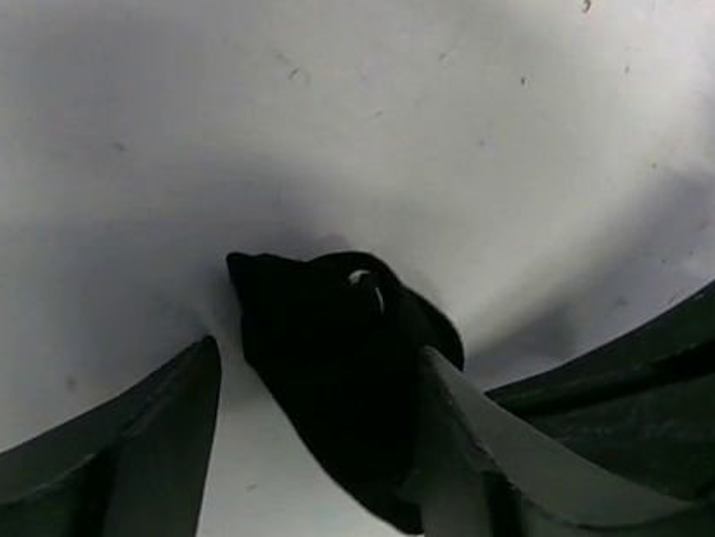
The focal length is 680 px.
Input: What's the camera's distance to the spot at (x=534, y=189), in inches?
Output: 7.1
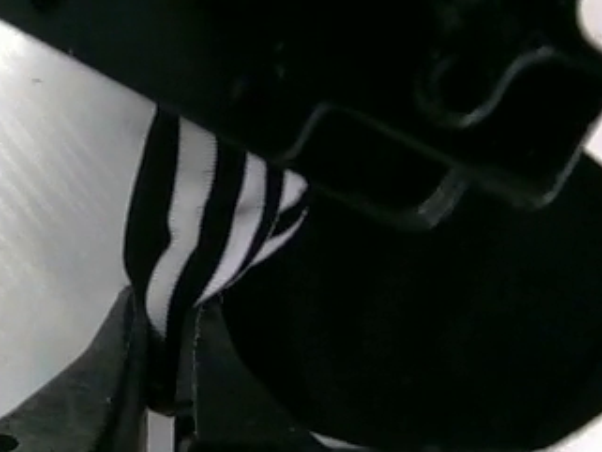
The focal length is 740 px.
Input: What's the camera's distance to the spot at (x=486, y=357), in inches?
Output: 6.5
